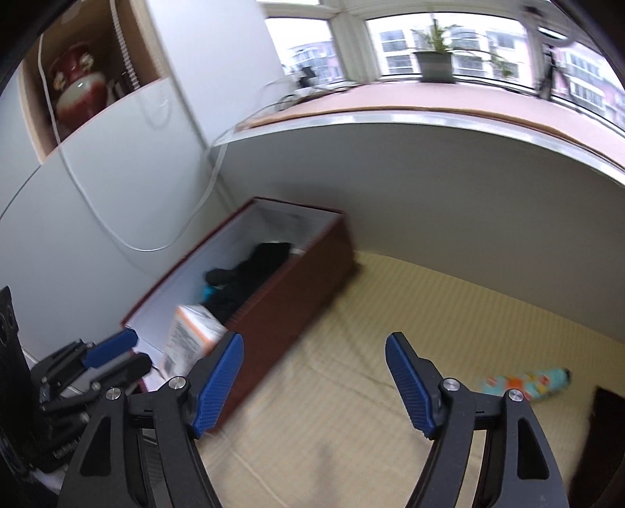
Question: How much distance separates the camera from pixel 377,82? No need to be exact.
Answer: 690 millimetres

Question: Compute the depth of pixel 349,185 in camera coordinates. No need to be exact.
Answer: 287 millimetres

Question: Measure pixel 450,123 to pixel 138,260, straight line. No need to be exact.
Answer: 539 millimetres

